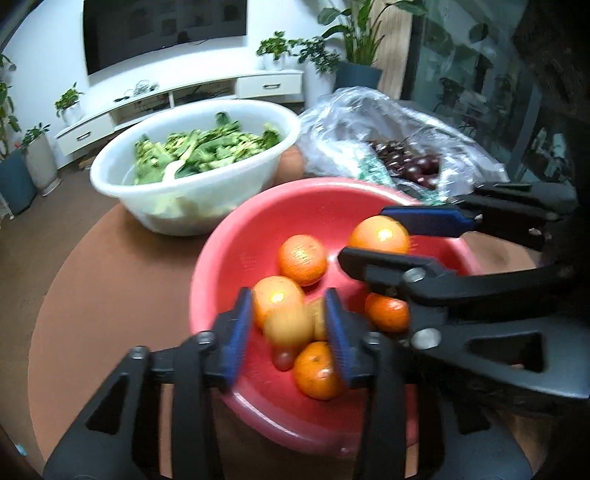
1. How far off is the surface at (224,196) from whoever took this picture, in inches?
6.7 in
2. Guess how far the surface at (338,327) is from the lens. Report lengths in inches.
3.4 in
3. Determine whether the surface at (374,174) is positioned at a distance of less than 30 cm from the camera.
yes
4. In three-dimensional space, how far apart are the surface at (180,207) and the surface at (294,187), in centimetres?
9.1 cm
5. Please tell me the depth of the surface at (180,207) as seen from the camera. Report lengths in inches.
6.3 in
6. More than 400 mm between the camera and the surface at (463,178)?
no
